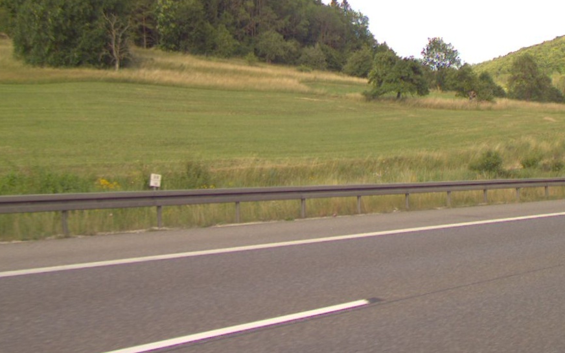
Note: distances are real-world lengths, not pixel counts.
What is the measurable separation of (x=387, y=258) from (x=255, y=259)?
6.19ft

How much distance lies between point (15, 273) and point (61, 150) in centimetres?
3144

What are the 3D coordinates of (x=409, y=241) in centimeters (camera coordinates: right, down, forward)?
(220, 107, 1106)

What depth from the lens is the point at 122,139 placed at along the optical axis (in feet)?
147

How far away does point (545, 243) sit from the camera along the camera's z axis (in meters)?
10.8

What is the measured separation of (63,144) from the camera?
4051 cm

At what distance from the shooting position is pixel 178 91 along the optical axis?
7907 cm

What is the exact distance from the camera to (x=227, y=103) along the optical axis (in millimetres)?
73490

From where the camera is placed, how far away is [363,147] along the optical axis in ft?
168

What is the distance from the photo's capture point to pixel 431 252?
9.92 metres

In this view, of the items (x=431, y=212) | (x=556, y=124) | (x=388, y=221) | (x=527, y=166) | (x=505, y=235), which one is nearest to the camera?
(x=505, y=235)

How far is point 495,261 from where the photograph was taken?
8939mm

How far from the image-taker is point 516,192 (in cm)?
2380

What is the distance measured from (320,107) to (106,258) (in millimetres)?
69004

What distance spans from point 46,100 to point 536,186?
49877 mm

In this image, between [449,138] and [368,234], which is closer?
[368,234]

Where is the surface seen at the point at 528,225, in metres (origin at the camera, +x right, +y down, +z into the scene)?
(5.23, 1.00, 13.63)

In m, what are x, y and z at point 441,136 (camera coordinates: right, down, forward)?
(14.59, -3.56, 58.67)

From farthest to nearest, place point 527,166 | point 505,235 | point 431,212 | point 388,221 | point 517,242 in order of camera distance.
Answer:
point 527,166
point 431,212
point 388,221
point 505,235
point 517,242

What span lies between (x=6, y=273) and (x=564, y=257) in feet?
25.3

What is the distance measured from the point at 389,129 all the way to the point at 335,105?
17.7 meters

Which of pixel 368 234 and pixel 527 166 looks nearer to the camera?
pixel 368 234

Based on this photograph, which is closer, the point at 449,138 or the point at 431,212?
the point at 431,212
